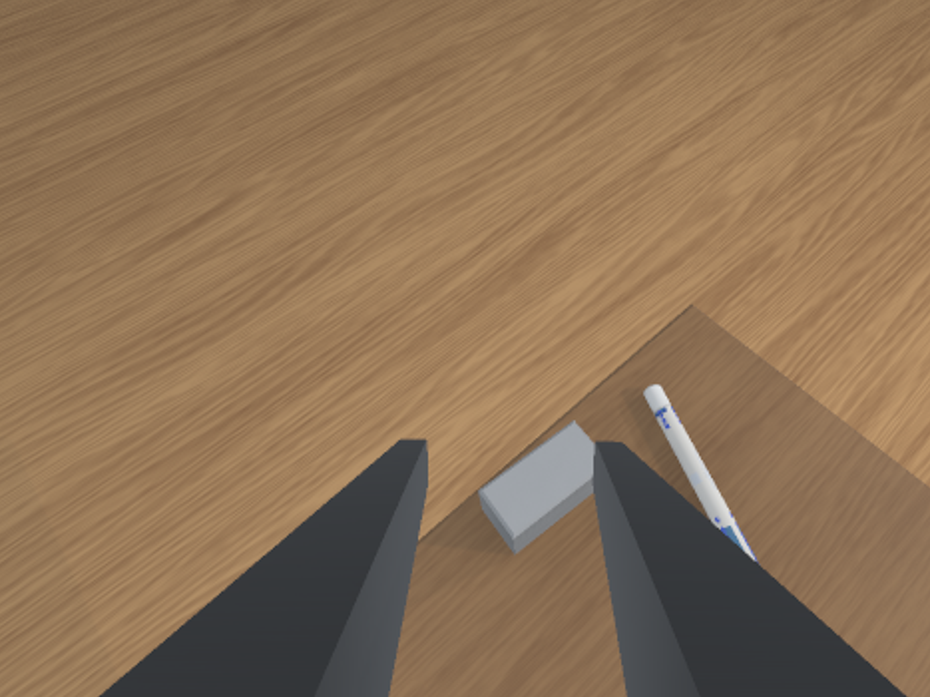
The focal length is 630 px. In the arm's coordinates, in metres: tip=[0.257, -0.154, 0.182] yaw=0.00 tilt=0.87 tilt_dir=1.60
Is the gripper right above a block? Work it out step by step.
Block: pixel (540, 486)
Going straight down, the gripper lands at: (520, 576)
Error right in the picture ≈ 0.008 m
Error up in the picture ≈ 0.028 m
Picture right, in the arm's axes = (cos(yaw), sin(yaw)) = (cos(0.00), sin(0.00)) = (1.000, 0.000)
Picture up, in the arm's axes = (-sin(yaw), cos(yaw)) = (0.000, 1.000)
Move = error right × picture right + error up × picture up = 0.008 × (1.000, 0.000) + 0.028 × (0.000, 1.000) = (0.008, 0.028) m
Goal = tip + move = (0.257, -0.154) + (0.008, 0.028) = (0.265, -0.126) m
Length of the move = √(0.008² + 0.028²) = 0.029 m
Lined up (within 0.02 m)? 0.029 ≥ 0.02, so no
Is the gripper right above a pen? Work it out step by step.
Pen: pixel (694, 466)
Going straight down, the gripper lands at: (520, 576)
Error right in the picture ≈ 0.075 m
Error up in the picture ≈ 0.043 m
Picture right, in the arm's axes = (cos(yaw), sin(yaw)) = (cos(0.00), sin(0.00)) = (1.000, 0.000)
Picture up, in the arm's axes = (-sin(yaw), cos(yaw)) = (0.000, 1.000)
Move = error right × picture right + error up × picture up = 0.075 × (1.000, 0.000) + 0.043 × (0.000, 1.000) = (0.075, 0.043) m
Goal = tip + move = (0.257, -0.154) + (0.075, 0.043) = (0.332, -0.111) m
Length of the move = √(0.075² + 0.043²) = 0.086 m
Lined up (within 0.02 m)? 0.086 ≥ 0.02, so no
